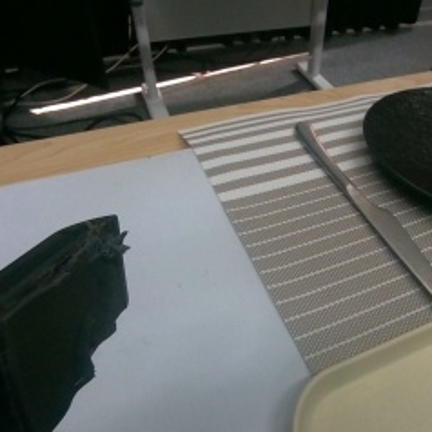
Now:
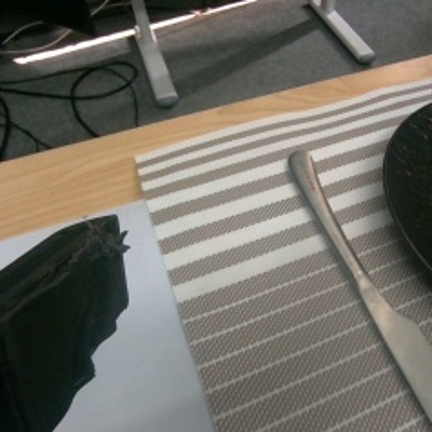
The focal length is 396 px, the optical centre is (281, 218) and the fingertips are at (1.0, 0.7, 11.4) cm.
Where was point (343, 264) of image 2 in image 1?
[338, 183]
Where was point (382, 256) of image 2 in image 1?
[365, 180]
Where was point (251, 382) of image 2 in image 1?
[276, 242]
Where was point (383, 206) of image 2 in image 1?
[365, 153]
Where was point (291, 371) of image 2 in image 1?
[304, 237]
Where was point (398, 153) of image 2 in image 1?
[373, 118]
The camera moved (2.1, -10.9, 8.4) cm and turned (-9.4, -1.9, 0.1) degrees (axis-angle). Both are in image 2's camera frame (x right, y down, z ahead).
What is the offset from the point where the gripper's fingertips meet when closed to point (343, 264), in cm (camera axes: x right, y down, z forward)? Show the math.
In image 1: (338, 183)
Lens distortion: small
Corrected for the turn = (338, 183) rotated by (9.4, 1.9, -0.1) degrees = (353, 115)
Disparity in y = 115 - 264 = -149 px
Pixels from centre = 115 - 218 = -103 px
Depth = (focal length * move down - pixels from centre * move ahead) / disparity = (396 * (-10.9) - (-103) * 8.4) / (-149) = (-4316.4 - (-865.2)) / (-149) = -3451.2 / (-149) = 23.2 cm
Right of the camera = (x - centre x) * depth / focal length = (343 - 281) * 23.2 / 396 = 3.6 cm
Down from the camera = (y - centre y) * depth / focal length = (264 - 218) * 23.2 / 396 = 2.7 cm
Offset = (right, down, depth) - fingertips = (3.6, 2.7, 23.2) - (1.0, 0.7, 11.4) = (2.6, 2.0, 11.8) cm
Between the fingers? no
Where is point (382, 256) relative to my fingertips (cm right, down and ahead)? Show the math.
In image 1: (365, 180)
Lens distortion: small
Corrected for the turn = (365, 180) rotated by (9.4, 1.9, -0.1) degrees = (381, 112)
Disparity in y = 112 - 256 = -144 px
Pixels from centre = 112 - 218 = -106 px
Depth = (focal length * move down - pixels from centre * move ahead) / disparity = (396 * (-10.9) - (-106) * 8.4) / (-144) = (-4316.4 - (-890.4)) / (-144) = -3426 / (-144) = 23.8 cm
Right of the camera = (x - centre x) * depth / focal length = (382 - 281) * 23.8 / 396 = 6.1 cm
Down from the camera = (y - centre y) * depth / focal length = (256 - 218) * 23.8 / 396 = 2.3 cm
Offset = (right, down, depth) - fingertips = (6.1, 2.3, 23.8) - (1.0, 0.7, 11.4) = (5.1, 1.6, 12.4) cm
Between the fingers? no
